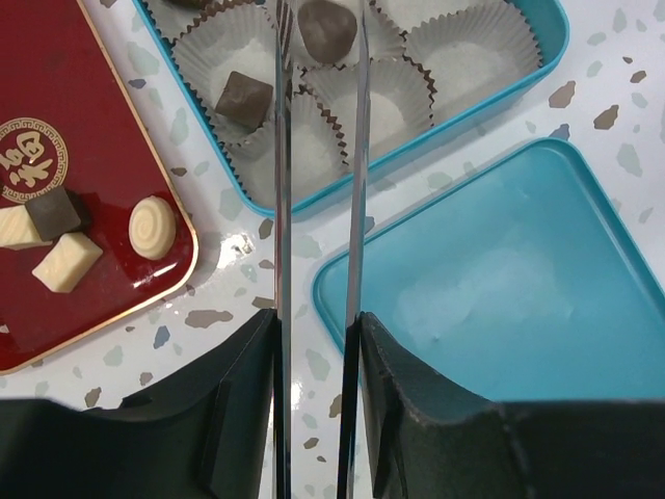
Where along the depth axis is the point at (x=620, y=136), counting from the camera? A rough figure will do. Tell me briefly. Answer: About 25 cm.
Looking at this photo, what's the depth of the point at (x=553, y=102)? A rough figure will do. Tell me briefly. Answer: About 25 cm from the camera.
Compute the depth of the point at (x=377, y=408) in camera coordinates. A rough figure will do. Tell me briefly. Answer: The point at (x=377, y=408) sits about 8 cm away.
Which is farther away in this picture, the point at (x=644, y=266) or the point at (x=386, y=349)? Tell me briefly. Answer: The point at (x=644, y=266).
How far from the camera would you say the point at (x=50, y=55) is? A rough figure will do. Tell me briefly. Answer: That's 26 cm.
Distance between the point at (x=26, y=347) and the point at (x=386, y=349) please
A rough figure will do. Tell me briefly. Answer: approx 27 cm
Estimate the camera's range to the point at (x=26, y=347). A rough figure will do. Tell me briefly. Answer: The camera is 26 cm from the point at (x=26, y=347).
